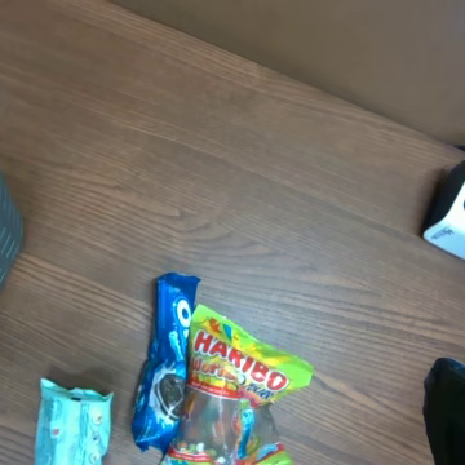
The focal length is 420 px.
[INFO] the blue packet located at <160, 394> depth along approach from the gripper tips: 25.1 cm
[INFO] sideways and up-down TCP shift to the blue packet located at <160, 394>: 4.0 cm to the left and 27.3 cm down
